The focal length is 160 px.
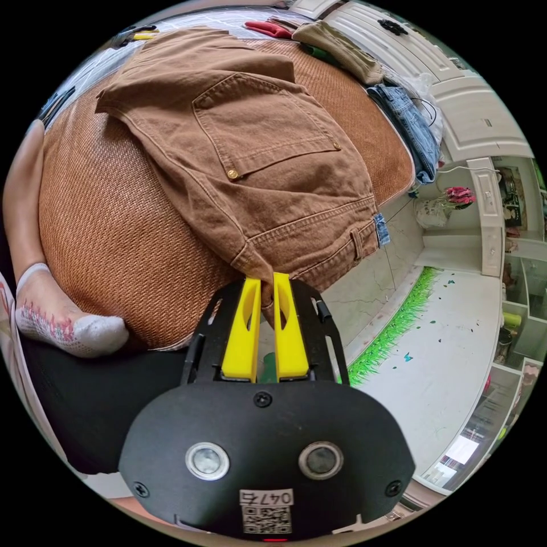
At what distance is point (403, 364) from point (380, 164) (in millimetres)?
1201

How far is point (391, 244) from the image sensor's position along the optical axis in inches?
51.14

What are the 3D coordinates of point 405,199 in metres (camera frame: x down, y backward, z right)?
(-0.895, -1.340, 1.484)

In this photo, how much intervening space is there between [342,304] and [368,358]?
49.3 cm

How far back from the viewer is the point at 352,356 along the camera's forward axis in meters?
1.159

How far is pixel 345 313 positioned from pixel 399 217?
3.871 feet

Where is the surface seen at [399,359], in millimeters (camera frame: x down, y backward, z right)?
(588, -863, 895)

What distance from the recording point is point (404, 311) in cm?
116.5

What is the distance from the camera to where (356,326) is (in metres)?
1.272

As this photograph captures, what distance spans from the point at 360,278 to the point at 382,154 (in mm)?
1032

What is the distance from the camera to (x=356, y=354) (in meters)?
1.152

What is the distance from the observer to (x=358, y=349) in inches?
46.19

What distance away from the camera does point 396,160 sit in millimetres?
362

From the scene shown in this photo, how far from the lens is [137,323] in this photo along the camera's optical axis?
190 mm

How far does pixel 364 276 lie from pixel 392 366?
75.0 centimetres

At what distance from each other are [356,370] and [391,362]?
27.1cm

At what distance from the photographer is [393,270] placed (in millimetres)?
1349

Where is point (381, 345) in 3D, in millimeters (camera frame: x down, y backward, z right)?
(543, -1069, 855)
